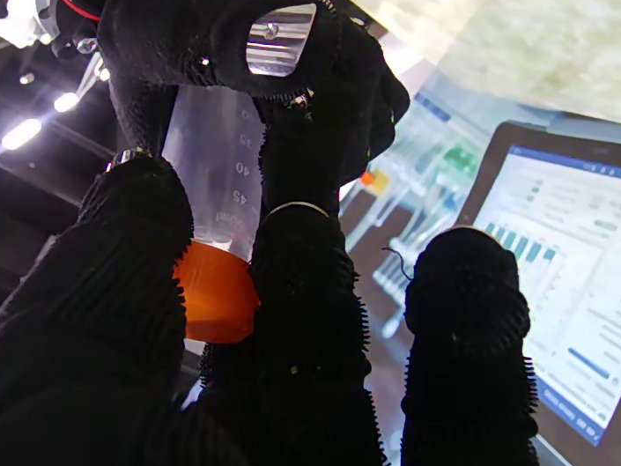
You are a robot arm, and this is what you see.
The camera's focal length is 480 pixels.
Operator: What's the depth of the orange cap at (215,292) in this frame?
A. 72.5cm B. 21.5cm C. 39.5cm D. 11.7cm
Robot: D.
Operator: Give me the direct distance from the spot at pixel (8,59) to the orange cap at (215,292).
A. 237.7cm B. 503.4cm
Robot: B.
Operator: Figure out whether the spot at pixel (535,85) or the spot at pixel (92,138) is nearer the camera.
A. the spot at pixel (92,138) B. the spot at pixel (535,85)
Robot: B.
